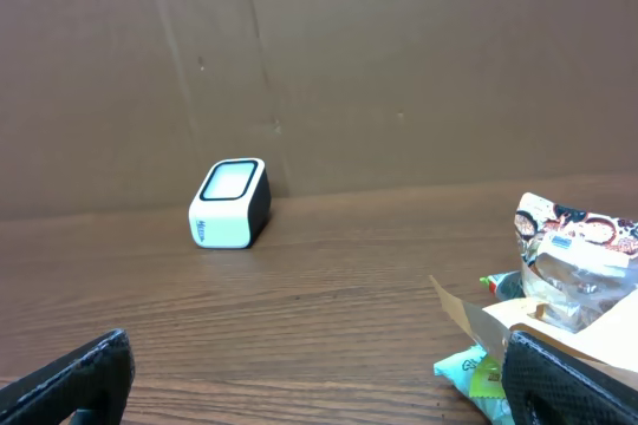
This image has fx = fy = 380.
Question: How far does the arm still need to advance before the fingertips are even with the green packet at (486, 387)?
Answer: Ignoring sideways offset, the green packet at (486, 387) is ahead of the fingertips along the gripper's pointing direction by 81 millimeters.

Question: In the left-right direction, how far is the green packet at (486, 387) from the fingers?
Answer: The horizontal offset in the image from the tool tip to the green packet at (486, 387) is 95 millimeters to the right.

